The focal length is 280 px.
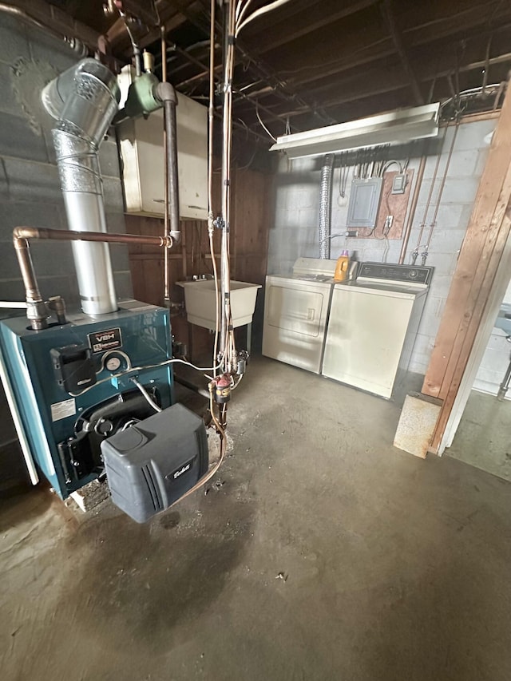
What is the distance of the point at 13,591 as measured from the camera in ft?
3.48

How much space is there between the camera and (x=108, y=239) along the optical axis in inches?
46.8

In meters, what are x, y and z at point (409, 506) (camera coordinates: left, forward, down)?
(-0.81, 1.47, 0.88)

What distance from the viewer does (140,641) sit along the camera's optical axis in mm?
948

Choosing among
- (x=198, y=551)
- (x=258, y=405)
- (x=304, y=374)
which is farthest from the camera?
(x=304, y=374)

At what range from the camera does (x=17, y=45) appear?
126 centimetres

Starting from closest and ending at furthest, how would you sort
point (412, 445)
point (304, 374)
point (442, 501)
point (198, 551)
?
point (198, 551) < point (442, 501) < point (412, 445) < point (304, 374)

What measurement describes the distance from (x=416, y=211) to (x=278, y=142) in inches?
56.1

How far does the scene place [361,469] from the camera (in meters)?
1.70

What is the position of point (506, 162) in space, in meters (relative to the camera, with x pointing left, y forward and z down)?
(-1.15, 1.28, -0.82)

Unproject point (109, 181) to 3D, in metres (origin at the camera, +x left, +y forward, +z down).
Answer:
(0.90, 1.72, -0.98)

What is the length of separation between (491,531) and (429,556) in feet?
1.27

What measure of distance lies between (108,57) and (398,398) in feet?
10.0

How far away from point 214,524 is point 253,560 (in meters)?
0.25

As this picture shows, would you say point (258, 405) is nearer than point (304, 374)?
Yes

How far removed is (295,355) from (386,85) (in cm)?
223

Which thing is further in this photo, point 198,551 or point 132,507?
point 198,551

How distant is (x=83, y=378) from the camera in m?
1.12

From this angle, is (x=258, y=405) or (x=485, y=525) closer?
(x=485, y=525)

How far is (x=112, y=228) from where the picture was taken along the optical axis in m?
1.80

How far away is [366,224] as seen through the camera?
9.23 feet

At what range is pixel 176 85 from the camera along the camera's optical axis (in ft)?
6.52

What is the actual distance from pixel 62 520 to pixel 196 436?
0.86 meters
